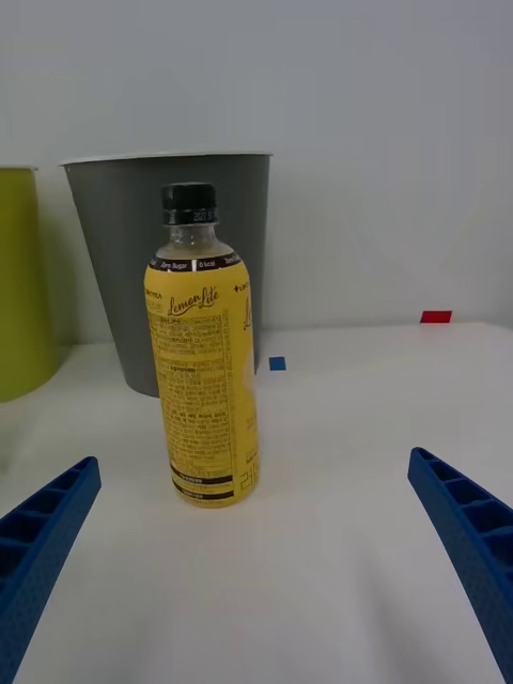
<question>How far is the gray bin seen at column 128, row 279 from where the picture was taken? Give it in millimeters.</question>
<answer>376 millimeters</answer>
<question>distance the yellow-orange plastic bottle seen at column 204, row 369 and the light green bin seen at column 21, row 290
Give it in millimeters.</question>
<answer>278 millimeters</answer>
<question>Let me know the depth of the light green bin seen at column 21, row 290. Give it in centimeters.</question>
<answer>41.7 centimeters</answer>
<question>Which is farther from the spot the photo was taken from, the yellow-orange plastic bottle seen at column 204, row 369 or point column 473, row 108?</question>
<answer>Point column 473, row 108</answer>
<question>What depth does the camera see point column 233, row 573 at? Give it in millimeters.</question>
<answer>237 millimeters</answer>
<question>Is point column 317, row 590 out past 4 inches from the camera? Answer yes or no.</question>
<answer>Yes</answer>
